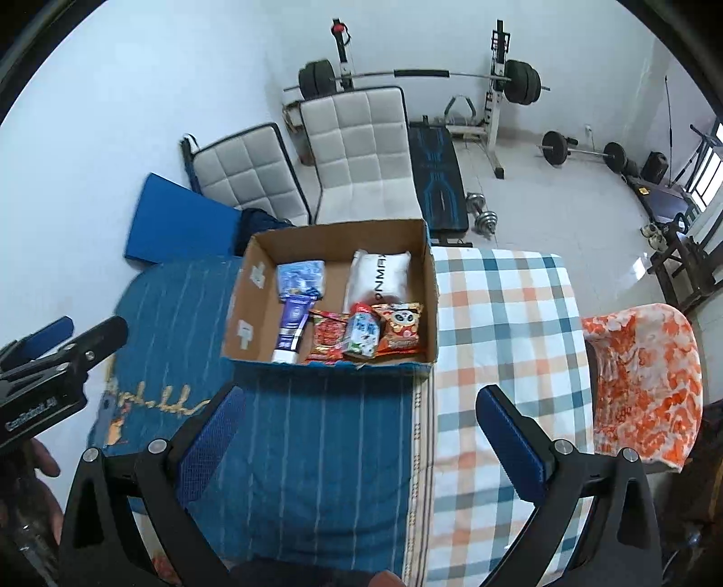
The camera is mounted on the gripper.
[request] Give the pixel coordinates of an orange-and-blue checked cloth. If it isn't there, say none.
[reply] (505, 316)
